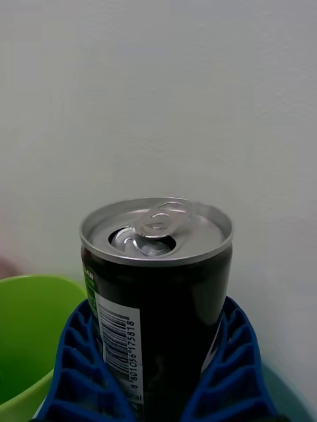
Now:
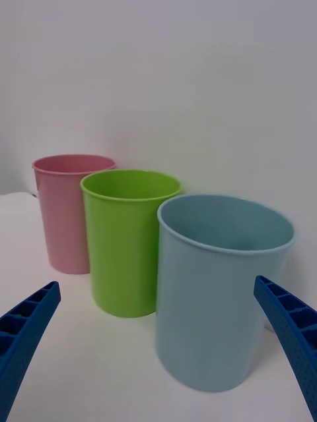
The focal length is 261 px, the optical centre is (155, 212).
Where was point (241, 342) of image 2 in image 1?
out of view
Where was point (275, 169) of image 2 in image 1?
[244, 270]
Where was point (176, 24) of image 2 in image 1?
[28, 41]
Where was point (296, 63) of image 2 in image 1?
[246, 87]
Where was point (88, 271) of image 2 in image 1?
out of view
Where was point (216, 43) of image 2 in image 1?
[99, 65]
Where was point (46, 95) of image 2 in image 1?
out of view
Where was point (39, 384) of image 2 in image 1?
out of view
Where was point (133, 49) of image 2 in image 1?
out of view
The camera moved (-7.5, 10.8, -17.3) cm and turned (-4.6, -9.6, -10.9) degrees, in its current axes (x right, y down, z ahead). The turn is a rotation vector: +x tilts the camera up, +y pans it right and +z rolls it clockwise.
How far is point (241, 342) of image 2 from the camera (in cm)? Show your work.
Match in image 1: out of view, so can't triangulate
Estimated depth ~ 30.6 cm
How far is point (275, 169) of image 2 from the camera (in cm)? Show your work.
Match in image 1: (244, 270)
Lens distortion: small
With the camera's turn undone = (244, 270) rotated by (4.6, 9.6, 10.9) degrees = (282, 273)
Shift in y = 273 - 169 = 104 px
Pixels from centre = 273 - 212 = 61 px
Depth = (focal length * move down - pixels from centre * move ahead) / shift = (261 * 10.8 - 61 * (-17.3)) / 104 = (2818.8 - (-1055.3)) / 104 = 3874.1 / 104 = 37.3 cm
